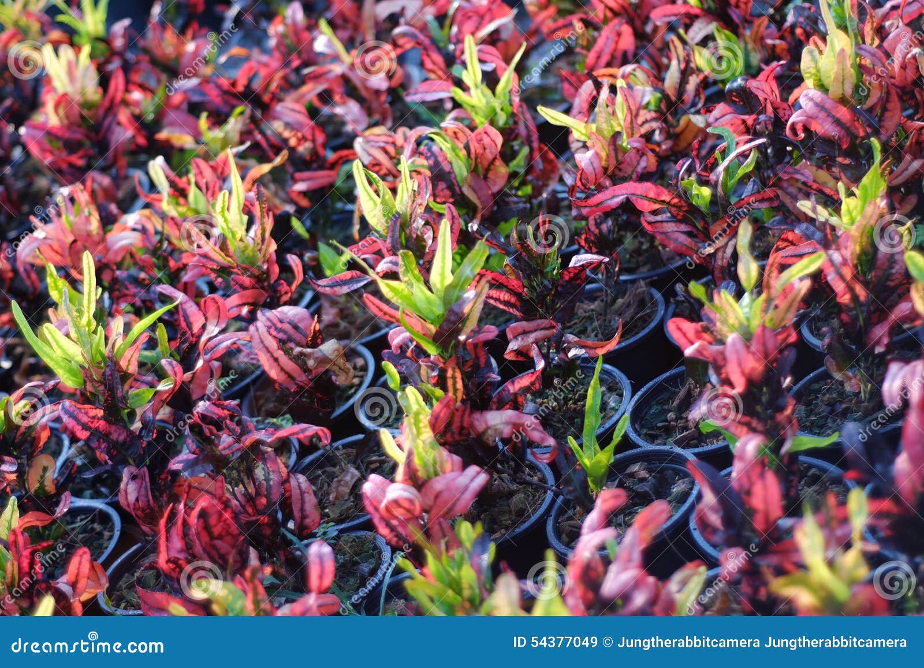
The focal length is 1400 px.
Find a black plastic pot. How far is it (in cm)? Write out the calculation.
Position in the image: (711, 549)
Endpoints: (695, 543), (830, 463)
Span in pixels = sqrt((830 - 695)^2 + (543 - 463)^2) = 157 px
Actual span ≈ 11.0 cm
Depth = focal length * actual span / span in pixels = 1400 * 11.0 / 157 = 98.1 cm
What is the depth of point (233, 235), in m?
1.199
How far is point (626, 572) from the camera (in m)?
0.858
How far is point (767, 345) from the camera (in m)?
0.932
